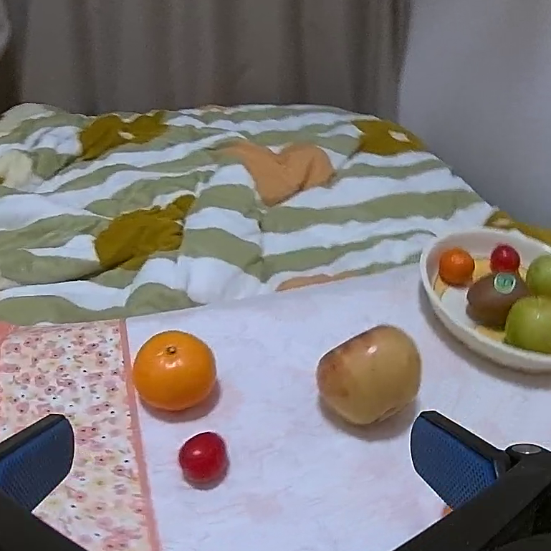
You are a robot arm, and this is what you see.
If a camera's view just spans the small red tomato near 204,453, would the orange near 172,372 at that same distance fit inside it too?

No

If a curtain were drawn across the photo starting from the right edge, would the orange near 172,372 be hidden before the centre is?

No

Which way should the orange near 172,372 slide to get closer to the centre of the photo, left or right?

Right

